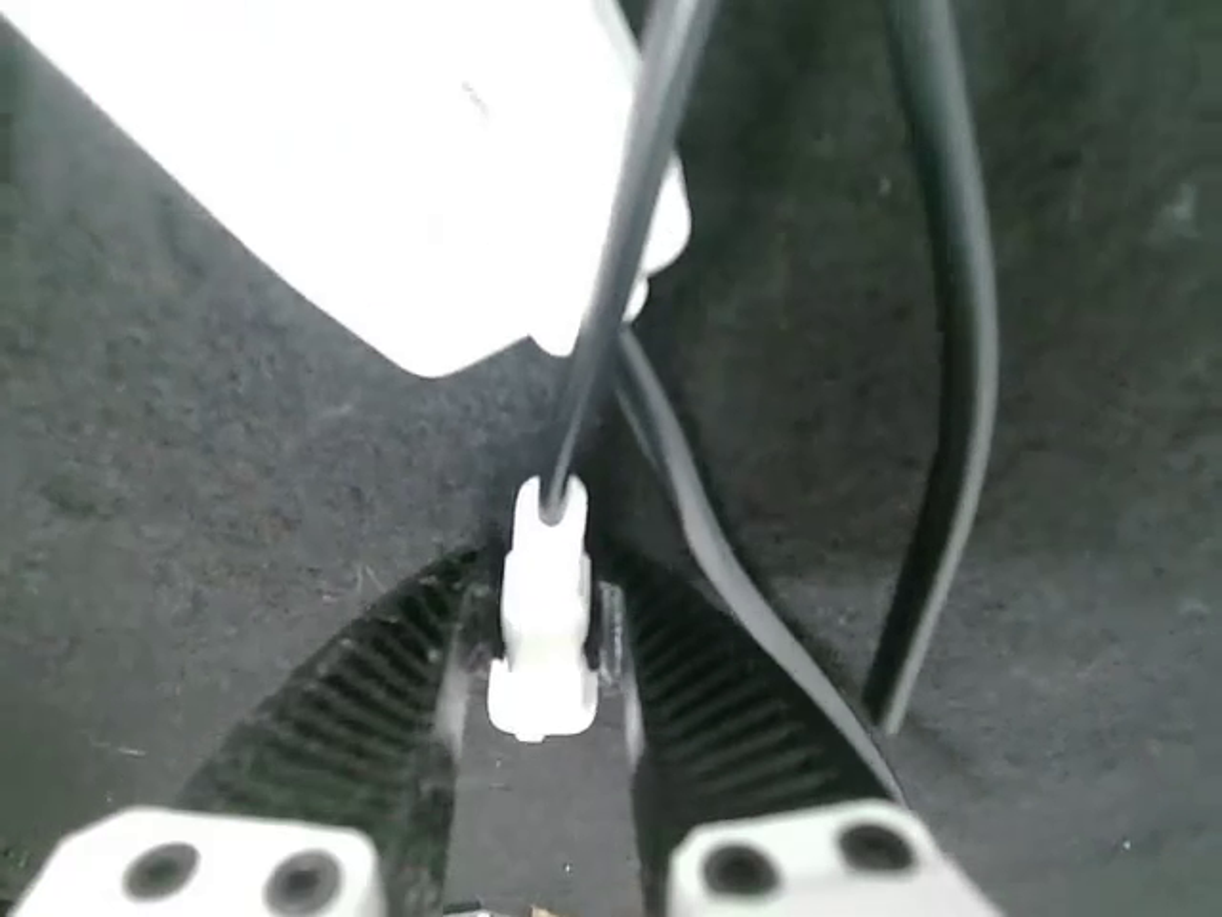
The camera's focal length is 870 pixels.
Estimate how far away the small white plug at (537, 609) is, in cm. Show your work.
Real size ≈ 1.2 cm
Edges: (501, 609), (590, 609)
Size in pixels = 590 − 501 = 89 px
Distance = focal length × real size ÷ size in pixels = 870 × 1.2 ÷ 89 = 11.7 cm
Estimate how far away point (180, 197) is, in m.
0.084
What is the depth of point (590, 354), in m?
0.086
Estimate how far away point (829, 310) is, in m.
0.089
